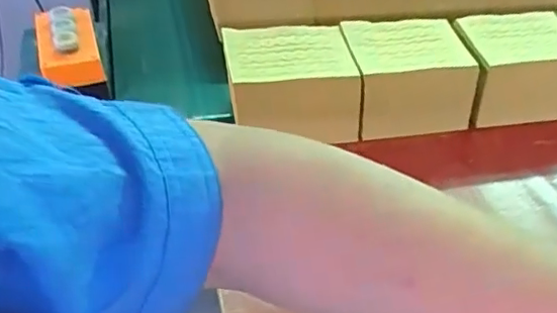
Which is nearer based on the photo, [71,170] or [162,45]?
[71,170]

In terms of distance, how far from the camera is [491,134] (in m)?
0.824

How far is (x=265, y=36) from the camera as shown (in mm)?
794

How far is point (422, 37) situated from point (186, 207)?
0.638m

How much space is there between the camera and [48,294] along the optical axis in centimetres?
22.2

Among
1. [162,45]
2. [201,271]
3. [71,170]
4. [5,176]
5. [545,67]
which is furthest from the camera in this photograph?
[162,45]

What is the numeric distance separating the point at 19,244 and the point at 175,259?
6.9 cm

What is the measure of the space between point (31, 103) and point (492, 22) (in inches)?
29.80

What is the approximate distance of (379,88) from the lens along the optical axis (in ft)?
2.507

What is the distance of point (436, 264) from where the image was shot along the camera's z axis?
0.783ft

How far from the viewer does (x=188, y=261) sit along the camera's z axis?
25.5 centimetres

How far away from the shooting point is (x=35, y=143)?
0.226 metres

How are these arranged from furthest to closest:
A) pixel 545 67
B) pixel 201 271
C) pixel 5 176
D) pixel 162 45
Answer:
pixel 162 45, pixel 545 67, pixel 201 271, pixel 5 176

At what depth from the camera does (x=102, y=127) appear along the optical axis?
254 millimetres

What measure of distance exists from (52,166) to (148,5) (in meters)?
0.873

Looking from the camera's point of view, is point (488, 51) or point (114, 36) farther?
point (114, 36)

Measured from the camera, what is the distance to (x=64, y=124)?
9.74 inches

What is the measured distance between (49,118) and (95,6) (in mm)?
905

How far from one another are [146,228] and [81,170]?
3.5 cm

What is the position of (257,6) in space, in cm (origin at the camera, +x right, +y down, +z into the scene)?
(-3.0, -23.1, 95.7)

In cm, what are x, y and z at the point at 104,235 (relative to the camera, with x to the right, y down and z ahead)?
(-6.6, 3.1, 23.3)

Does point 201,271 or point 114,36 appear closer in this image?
point 201,271

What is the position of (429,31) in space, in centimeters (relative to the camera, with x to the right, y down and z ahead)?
(21.0, -17.1, 82.3)
